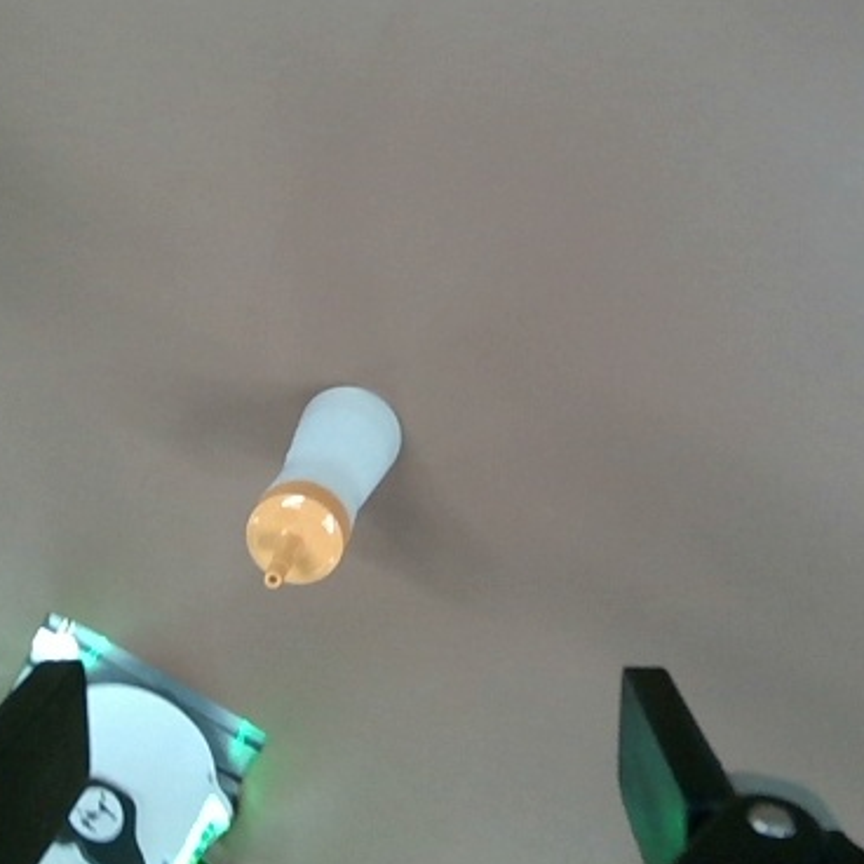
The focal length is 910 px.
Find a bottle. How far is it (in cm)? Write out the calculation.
Pixel: (346, 444)
Edges: (282, 469), (357, 508)
Size in pixels = sqrt((357 - 282)^2 + (508 - 469)^2) = 85 px
True size ≈ 4.9 cm
Depth = focal length * true size / size in pixels = 910 * 4.9 / 85 = 52.5 cm
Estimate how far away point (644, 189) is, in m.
0.563
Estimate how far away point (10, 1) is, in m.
0.579
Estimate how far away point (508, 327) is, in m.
0.598
